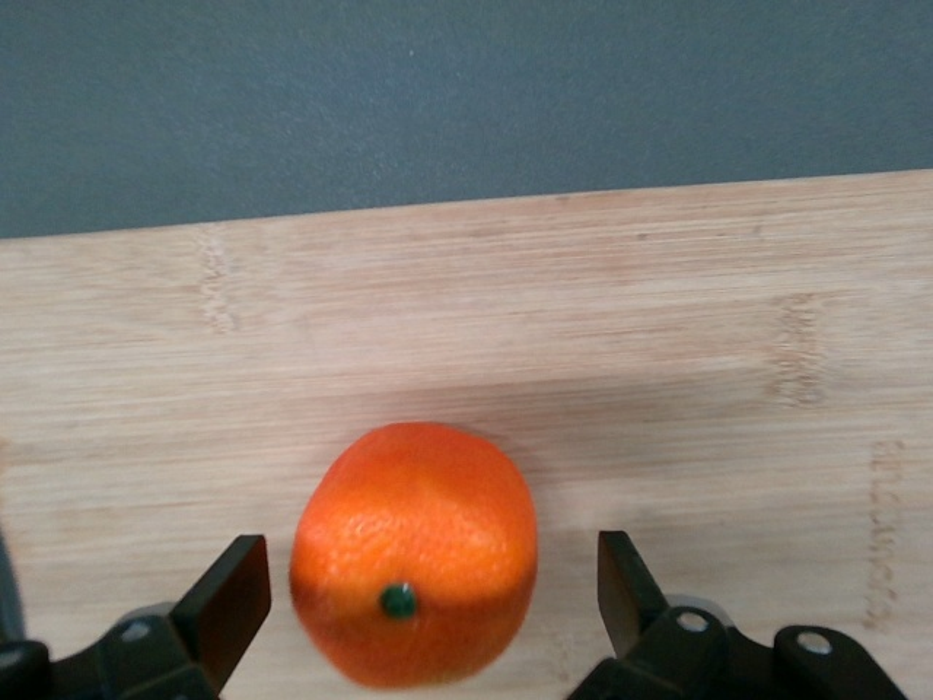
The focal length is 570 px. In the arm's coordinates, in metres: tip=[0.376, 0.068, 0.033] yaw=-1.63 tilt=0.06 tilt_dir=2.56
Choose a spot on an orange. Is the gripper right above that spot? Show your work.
Orange: at (416, 550)
Going straight down, the gripper lands at: (435, 569)
Gap right in the image ~ -0.001 m
Gap up in the image ~ 0.021 m
Image right, in the arm's axes = (cos(yaw), sin(yaw)) = (cos(-1.63), sin(-1.63)) = (-0.059, -0.998)
Image up, in the arm's axes = (-sin(yaw), cos(yaw)) = (0.998, -0.059)
Move = gap right * image right + gap up * image up = -0.001 * (-0.059, -0.998) + 0.021 * (0.998, -0.059) = (0.021, 0.000) m
Target = tip + move = (0.376, 0.068) + (0.021, 0.000) = (0.397, 0.068) m
Length of the move = sqrt(0.021**2 + 0.000**2) = 0.021 m
Lined up (within 0.02 m)? 0.021 >= 0.02, so no
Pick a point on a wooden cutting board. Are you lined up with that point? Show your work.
Wooden cutting board: at (697, 363)
Going straight down, the gripper lands at: (435, 569)
Gap right in the image ~ 0.083 m
Gap up in the image ~ 0.056 m
Image right, in the arm's axes = (cos(yaw), sin(yaw)) = (cos(-1.63), sin(-1.63)) = (-0.059, -0.998)
Image up, in the arm's axes = (-sin(yaw), cos(yaw)) = (0.998, -0.059)
Move = gap right * image right + gap up * image up = 0.083 * (-0.059, -0.998) + 0.056 * (0.998, -0.059) = (0.051, -0.086) m
Target = tip + move = (0.376, 0.068) + (0.051, -0.086) = (0.427, -0.018) m
Length of the move = sqrt(0.051**2 + (-0.086)**2) = 0.100 m
Lined up (within 0.02 m)? 0.100 >= 0.02, so no
